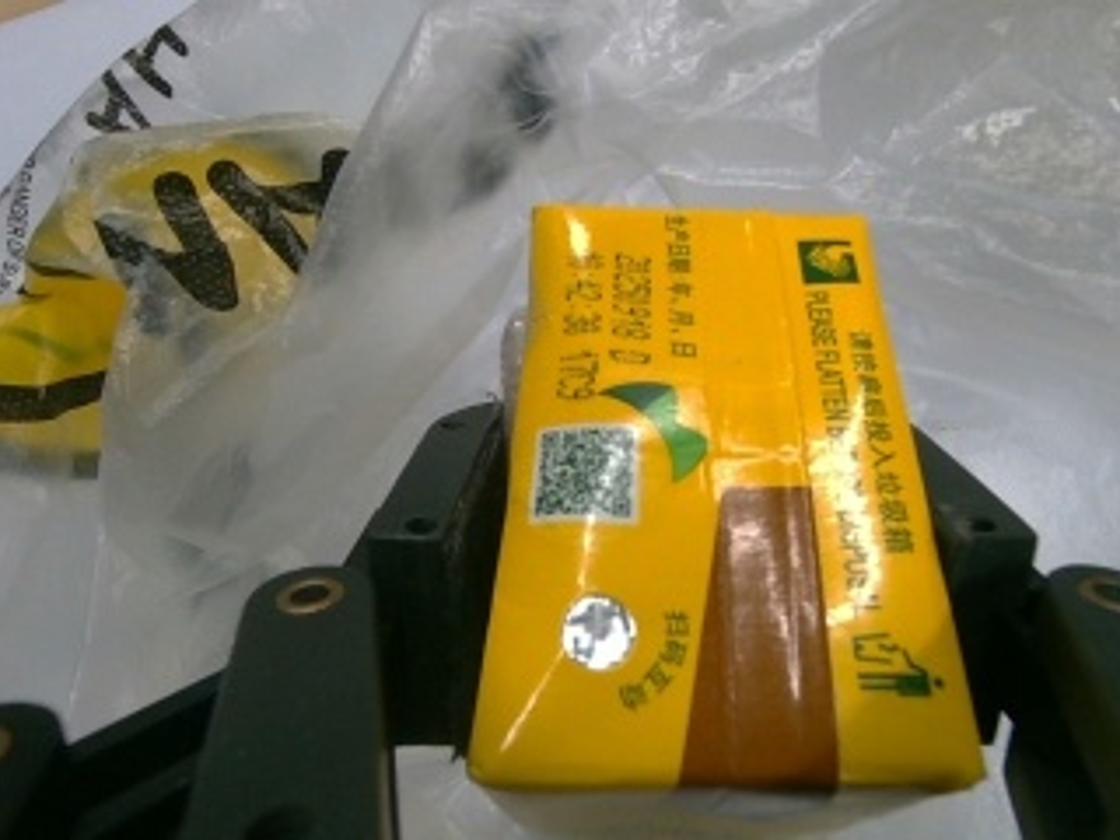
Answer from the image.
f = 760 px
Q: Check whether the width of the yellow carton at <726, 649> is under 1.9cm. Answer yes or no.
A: no
